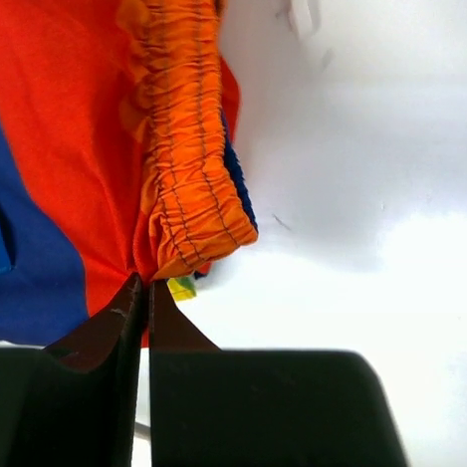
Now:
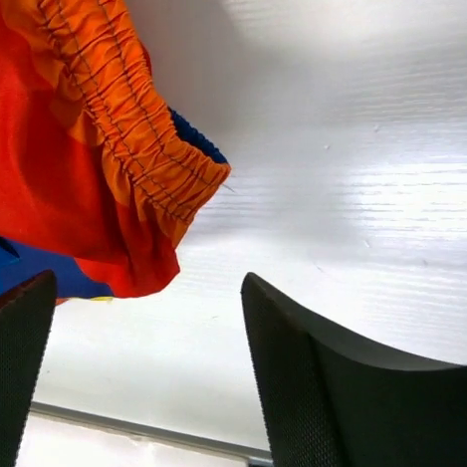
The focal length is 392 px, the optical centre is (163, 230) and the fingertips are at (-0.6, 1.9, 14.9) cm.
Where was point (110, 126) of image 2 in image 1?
[163, 138]
